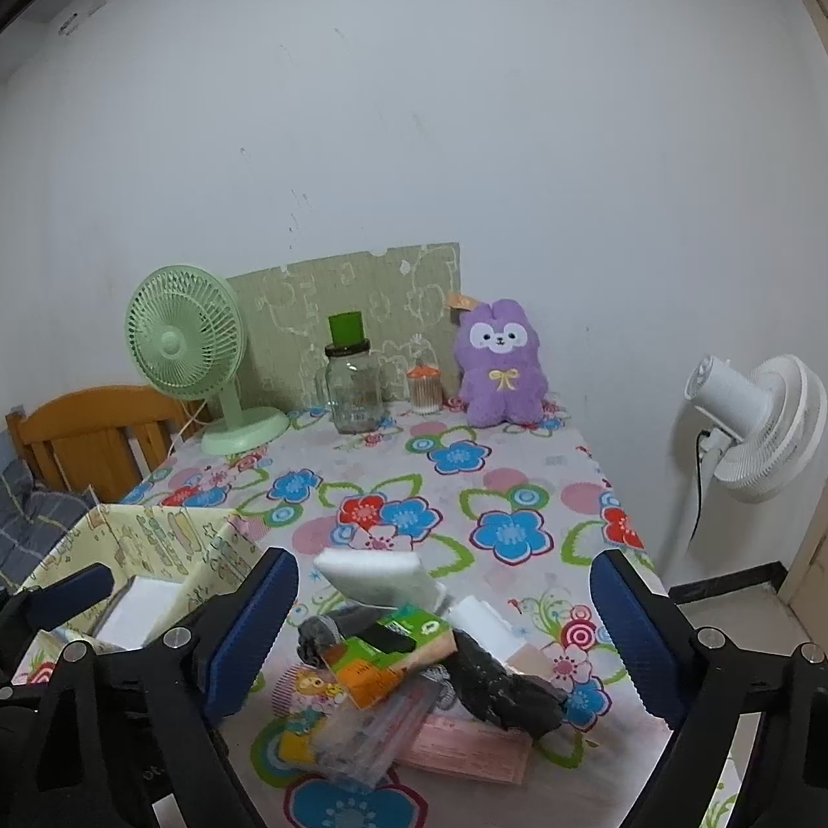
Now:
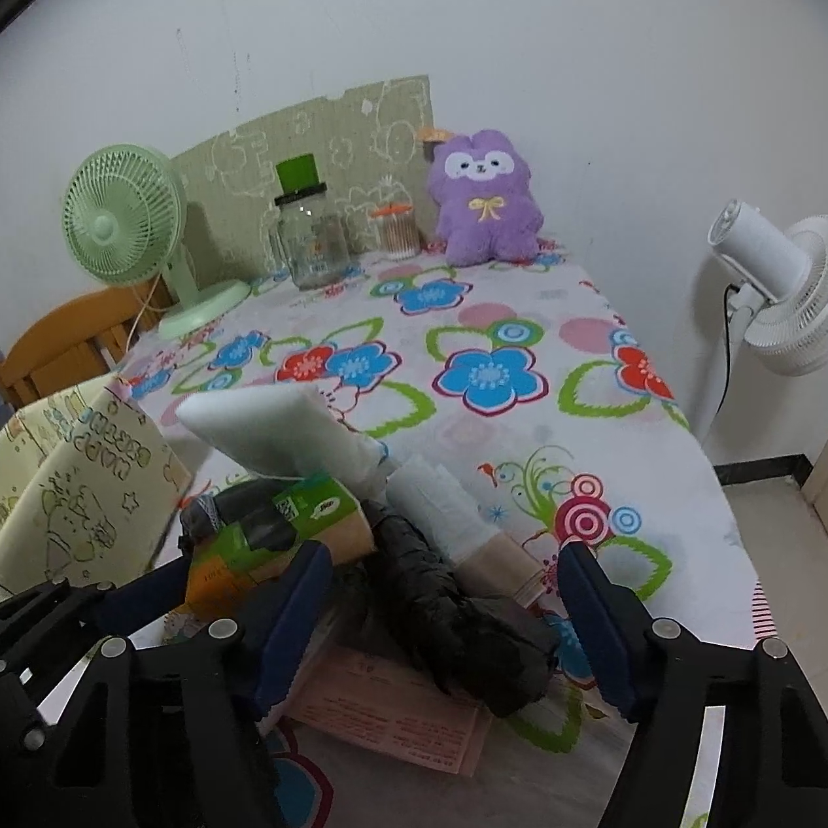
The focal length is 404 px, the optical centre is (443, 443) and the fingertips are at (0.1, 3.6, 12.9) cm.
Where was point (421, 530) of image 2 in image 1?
[477, 640]
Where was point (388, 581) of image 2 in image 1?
[466, 671]
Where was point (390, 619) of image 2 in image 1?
[467, 692]
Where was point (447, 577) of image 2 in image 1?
[502, 666]
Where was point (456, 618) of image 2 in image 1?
[512, 685]
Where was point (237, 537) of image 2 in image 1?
[365, 646]
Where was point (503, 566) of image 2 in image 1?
[530, 663]
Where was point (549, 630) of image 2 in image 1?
[562, 695]
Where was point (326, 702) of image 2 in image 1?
[424, 748]
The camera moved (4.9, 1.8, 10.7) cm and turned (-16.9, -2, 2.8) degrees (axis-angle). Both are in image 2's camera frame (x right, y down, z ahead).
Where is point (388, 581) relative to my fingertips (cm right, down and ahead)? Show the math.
In image 1: (466, 671)
Lens distortion: too large to triangulate
Depth ≈ 14.2 cm
Right of the camera ≈ -2.0 cm
Down from the camera ≈ 5.1 cm
Offset = (right, down, depth) - fingertips = (-2.0, 5.1, 14.2) - (0.1, 3.6, 12.9) = (-2.1, 1.5, 1.3) cm
Is that point where the fingertips would close? maybe
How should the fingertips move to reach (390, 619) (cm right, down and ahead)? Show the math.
In image 1: (467, 692)
Lens distortion: too large to triangulate
Depth ≈ 14.0 cm
Right of the camera ≈ -2.0 cm
Down from the camera ≈ 6.6 cm
Offset = (right, down, depth) - fingertips = (-2.0, 6.6, 14.0) - (0.1, 3.6, 12.9) = (-2.1, 3.0, 1.1) cm
Is that point where the fingertips would close? no
